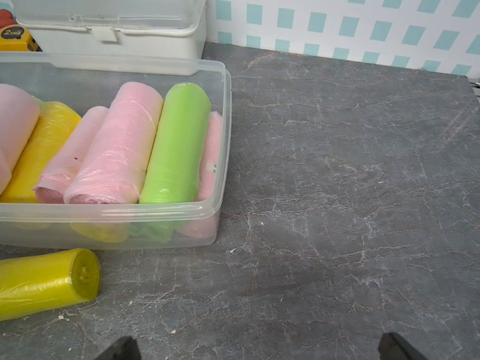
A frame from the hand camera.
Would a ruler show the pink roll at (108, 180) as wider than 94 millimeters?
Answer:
nope
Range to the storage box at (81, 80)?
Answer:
31.8 centimeters
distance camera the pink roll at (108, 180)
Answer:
21.1 centimeters
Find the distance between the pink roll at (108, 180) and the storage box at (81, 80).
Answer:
19.8 centimeters
